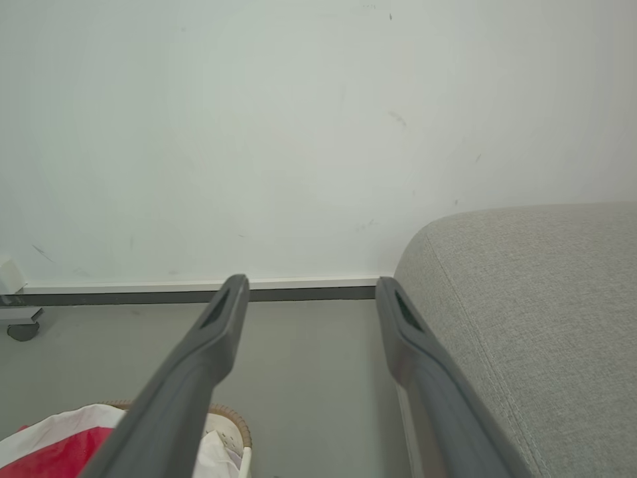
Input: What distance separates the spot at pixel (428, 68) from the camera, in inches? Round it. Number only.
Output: 23
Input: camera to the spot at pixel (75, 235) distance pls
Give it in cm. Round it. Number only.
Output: 78
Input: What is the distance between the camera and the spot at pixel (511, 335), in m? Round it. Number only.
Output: 0.26
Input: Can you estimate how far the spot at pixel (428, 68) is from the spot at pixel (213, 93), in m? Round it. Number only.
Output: 0.39
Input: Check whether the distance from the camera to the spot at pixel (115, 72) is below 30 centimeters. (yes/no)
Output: no
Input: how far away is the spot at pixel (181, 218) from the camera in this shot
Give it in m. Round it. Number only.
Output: 0.75
